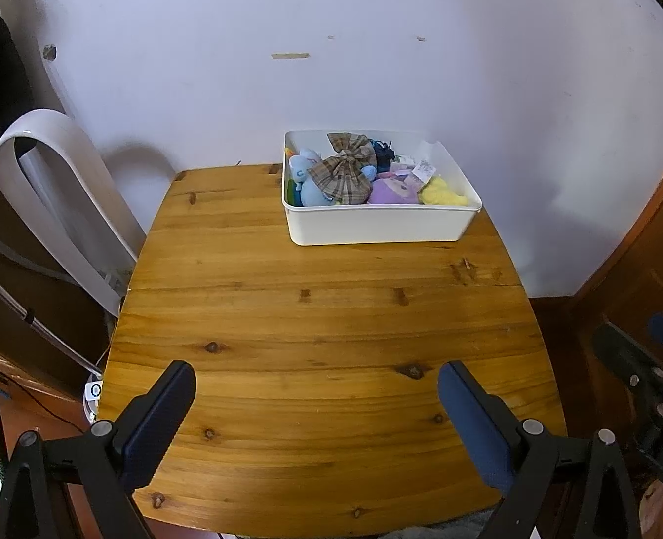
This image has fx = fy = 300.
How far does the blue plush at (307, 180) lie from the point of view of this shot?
46.4cm
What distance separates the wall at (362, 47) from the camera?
42.3cm
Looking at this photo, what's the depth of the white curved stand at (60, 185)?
55.5cm
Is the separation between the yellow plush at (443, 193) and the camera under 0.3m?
No
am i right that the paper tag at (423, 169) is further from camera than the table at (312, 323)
Yes
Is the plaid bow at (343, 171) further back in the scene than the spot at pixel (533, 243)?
No
